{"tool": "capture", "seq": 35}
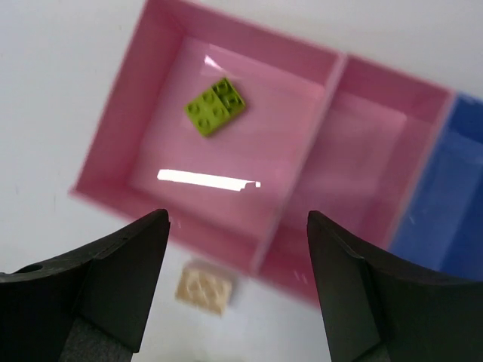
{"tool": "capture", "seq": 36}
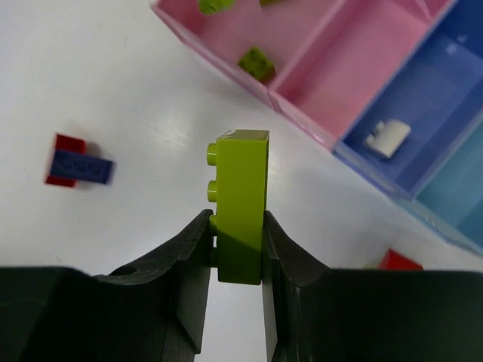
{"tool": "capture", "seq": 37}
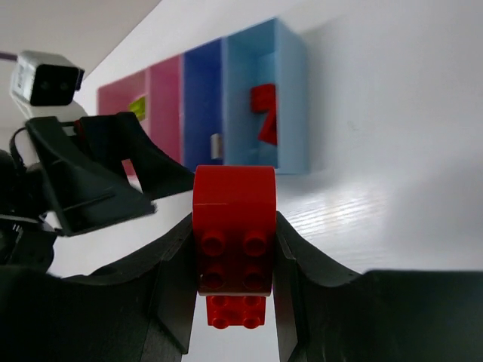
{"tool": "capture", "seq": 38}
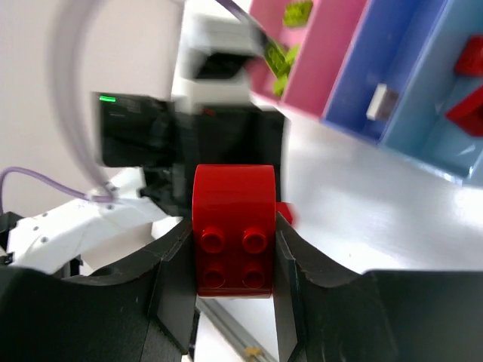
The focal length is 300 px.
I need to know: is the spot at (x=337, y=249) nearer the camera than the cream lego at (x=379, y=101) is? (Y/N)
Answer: N
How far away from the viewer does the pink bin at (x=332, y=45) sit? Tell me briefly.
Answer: Depth: 0.368 metres.
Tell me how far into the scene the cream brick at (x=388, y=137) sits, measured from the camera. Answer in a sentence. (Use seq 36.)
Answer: The camera is 0.269 metres from the cream brick at (x=388, y=137).
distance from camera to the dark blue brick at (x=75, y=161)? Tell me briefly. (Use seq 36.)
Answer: Approximately 0.345 metres.
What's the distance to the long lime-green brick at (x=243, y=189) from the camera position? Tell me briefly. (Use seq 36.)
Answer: Maybe 0.114 metres.
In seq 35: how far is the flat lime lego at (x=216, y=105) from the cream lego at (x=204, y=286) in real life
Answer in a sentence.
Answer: I get 0.158 metres.
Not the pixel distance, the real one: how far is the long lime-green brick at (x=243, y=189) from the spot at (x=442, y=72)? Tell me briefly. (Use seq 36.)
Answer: Around 0.297 metres, point to point.
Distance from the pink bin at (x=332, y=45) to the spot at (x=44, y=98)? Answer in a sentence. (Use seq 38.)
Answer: That's roughly 0.706 metres.
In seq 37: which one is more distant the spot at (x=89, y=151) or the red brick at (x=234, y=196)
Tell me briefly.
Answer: Farther: the spot at (x=89, y=151)
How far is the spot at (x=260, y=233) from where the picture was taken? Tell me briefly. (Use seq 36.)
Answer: Estimated at 0.119 metres.
